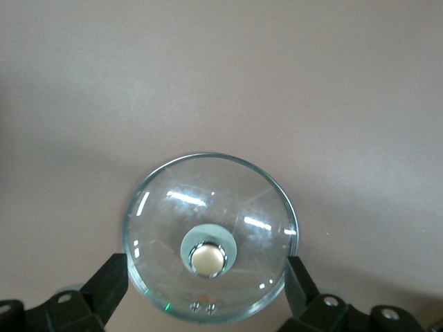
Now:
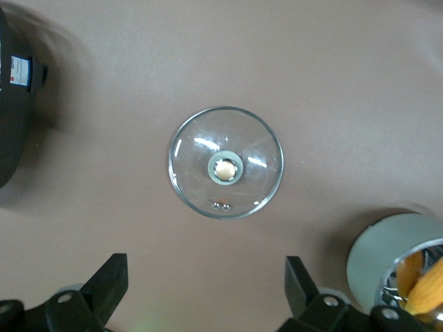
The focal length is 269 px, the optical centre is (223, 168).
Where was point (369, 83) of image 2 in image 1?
[425, 115]
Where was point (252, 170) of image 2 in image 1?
[251, 248]
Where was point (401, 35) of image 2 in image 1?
out of view
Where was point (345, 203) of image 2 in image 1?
[394, 294]
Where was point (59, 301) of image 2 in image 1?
on the gripper
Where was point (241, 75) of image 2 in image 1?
[232, 105]
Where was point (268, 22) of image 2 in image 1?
[271, 26]
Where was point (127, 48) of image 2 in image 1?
[55, 66]
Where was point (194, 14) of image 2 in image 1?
[158, 14]
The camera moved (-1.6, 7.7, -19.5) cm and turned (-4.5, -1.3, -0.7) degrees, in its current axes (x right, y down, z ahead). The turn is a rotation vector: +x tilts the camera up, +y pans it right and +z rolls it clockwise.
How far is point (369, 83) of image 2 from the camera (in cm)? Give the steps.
Match in image 1: (425, 115)
Lens distortion: small
Without the rotation = (425, 115) rotated by (4.5, 1.3, 0.7) degrees = (439, 94)
Disparity in x = 439 − 369 = 70 px
Pixels from centre = 439 − 223 = 216 px
Depth = (focal length × move right − pixels from centre × move ahead) / disparity = (269 × (-1.6) − 216 × (-19.5)) / 70 = (-430.4 − (-4212)) / 70 = 3781.6 / 70 = 54.0 cm
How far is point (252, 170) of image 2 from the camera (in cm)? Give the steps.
Match in image 1: (251, 248)
Lens distortion: small
Without the rotation = (251, 248) rotated by (4.5, 1.3, 0.7) degrees = (256, 226)
Disparity in y = 226 − 170 = 56 px
Pixels from centre = 226 − 168 = 58 px
Depth = (focal length × move down − pixels from centre × move ahead) / disparity = (269 × 7.7 − 58 × (-19.5)) / 56 = (2071.3 − (-1131)) / 56 = 3202.3 / 56 = 57.2 cm
